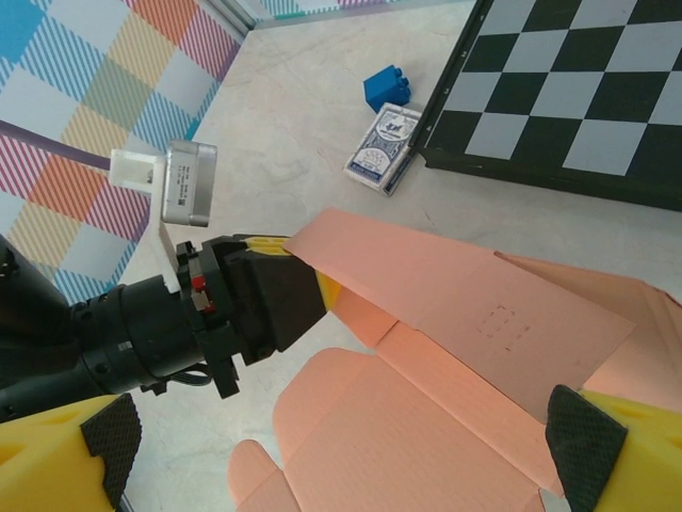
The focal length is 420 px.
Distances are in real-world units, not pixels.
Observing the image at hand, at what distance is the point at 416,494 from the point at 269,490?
0.10 m

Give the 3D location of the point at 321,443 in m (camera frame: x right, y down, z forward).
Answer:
(-0.010, 0.120, 0.270)

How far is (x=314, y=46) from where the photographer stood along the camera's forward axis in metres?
0.62

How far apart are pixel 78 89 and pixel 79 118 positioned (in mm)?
45

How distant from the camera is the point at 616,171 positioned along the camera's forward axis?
0.28m

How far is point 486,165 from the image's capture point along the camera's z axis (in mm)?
354

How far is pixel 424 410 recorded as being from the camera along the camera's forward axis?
242 millimetres

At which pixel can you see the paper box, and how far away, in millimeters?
[426, 416], 239 millimeters

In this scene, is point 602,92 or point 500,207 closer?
point 602,92

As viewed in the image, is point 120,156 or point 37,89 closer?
point 120,156

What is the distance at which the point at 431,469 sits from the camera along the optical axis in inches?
8.68

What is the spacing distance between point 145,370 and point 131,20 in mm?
680

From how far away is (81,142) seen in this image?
67.5cm

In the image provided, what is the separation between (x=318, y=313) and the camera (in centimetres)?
24.7

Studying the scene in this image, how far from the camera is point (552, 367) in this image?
0.11 meters

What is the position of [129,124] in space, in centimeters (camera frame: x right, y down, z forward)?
(-35.8, -23.1, 72.0)

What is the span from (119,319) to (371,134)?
327 mm

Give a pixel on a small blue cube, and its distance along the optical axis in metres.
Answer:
(386,85), 0.450 metres

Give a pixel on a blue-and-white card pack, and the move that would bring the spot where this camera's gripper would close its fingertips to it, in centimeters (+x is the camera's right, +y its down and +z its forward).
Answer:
[386, 144], offset (5.1, -15.3, 34.4)

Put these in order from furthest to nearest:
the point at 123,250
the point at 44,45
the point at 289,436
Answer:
the point at 123,250, the point at 44,45, the point at 289,436
